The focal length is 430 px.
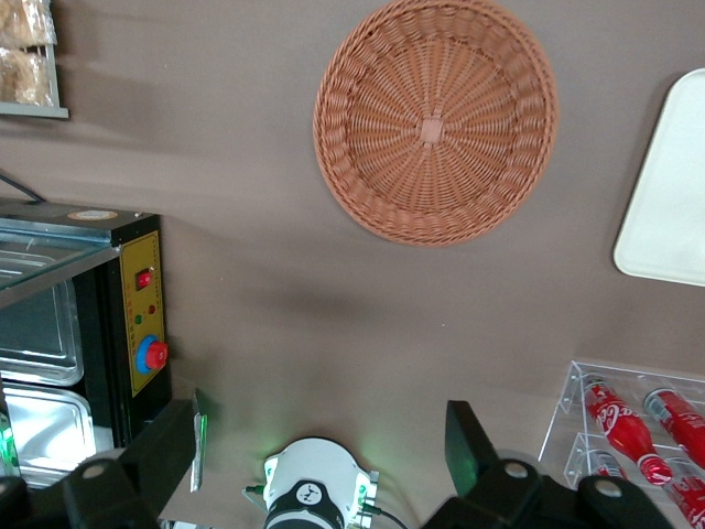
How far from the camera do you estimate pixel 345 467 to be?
700 mm

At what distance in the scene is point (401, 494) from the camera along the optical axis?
0.76m

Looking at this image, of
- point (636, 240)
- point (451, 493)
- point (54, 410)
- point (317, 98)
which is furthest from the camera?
point (451, 493)

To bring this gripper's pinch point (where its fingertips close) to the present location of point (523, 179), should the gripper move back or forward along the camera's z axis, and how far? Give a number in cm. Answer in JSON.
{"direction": "forward", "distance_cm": 37.1}

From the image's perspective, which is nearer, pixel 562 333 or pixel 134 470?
pixel 134 470

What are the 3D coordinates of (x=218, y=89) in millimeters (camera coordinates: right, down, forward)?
(-186, -245, 576)

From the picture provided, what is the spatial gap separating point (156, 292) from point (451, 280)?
442mm

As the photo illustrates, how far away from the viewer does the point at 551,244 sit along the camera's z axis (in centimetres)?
59.9

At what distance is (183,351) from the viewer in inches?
27.92

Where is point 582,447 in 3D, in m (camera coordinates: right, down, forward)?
(0.332, 0.260, 0.622)

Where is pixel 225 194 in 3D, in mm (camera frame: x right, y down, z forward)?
(-189, -110, 620)

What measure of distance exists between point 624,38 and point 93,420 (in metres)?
0.87

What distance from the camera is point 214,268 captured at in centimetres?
65.8

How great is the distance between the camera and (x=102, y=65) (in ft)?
1.91

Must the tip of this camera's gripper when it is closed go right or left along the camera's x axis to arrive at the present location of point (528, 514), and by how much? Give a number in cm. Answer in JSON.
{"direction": "right", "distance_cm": 5.0}

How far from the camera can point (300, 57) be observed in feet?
1.82

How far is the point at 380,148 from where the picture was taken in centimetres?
57.2

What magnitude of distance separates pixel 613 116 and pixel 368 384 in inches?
20.26

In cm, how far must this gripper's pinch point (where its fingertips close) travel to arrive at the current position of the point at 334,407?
58.1

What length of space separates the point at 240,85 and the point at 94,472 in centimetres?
56.3

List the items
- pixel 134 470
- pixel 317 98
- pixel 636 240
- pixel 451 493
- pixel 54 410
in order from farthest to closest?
pixel 451 493, pixel 54 410, pixel 636 240, pixel 317 98, pixel 134 470

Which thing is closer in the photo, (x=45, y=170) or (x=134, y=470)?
(x=134, y=470)

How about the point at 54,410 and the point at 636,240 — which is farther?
the point at 54,410

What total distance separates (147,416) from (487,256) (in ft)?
1.88

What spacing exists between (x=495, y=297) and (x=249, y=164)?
0.40 metres

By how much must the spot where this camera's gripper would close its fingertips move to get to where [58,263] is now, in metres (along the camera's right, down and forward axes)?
(-0.301, -0.059, 0.285)

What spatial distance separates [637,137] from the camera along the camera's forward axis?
0.55 meters
